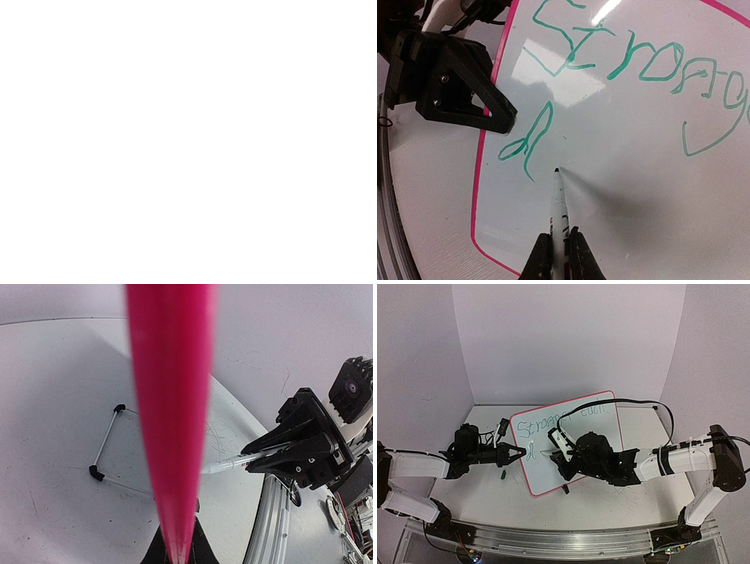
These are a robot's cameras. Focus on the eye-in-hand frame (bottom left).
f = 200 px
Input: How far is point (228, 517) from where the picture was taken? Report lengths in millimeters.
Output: I'd estimate 332mm.
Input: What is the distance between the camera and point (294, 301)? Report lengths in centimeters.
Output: It's about 53.9cm away.
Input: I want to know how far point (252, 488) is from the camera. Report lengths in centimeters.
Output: Somewhere near 43.1cm.
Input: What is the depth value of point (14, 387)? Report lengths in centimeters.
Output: About 24.5cm from the camera.
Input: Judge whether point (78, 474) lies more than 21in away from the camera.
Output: no
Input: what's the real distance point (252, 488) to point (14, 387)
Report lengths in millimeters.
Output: I'd say 529mm.
